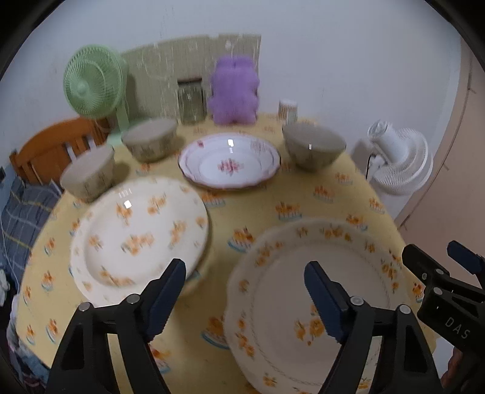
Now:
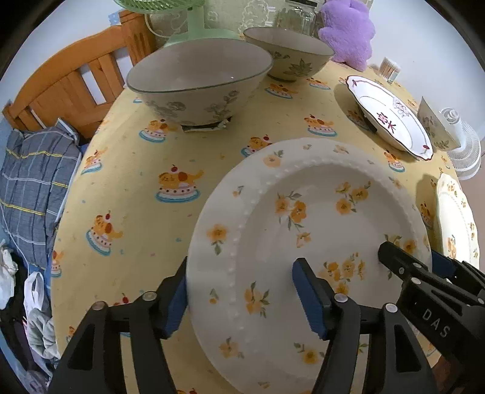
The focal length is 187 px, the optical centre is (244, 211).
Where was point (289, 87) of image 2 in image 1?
[153, 165]
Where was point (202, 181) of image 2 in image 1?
hidden
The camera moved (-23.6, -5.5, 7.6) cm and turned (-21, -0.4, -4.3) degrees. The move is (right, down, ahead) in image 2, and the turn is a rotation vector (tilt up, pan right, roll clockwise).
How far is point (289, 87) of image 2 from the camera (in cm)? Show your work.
Match in image 1: (153, 165)
Lens distortion: too large to triangulate
Depth ≈ 21.0 cm
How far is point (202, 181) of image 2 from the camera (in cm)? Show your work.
Match in image 1: hidden, so can't triangulate
Depth ≈ 14.8 cm
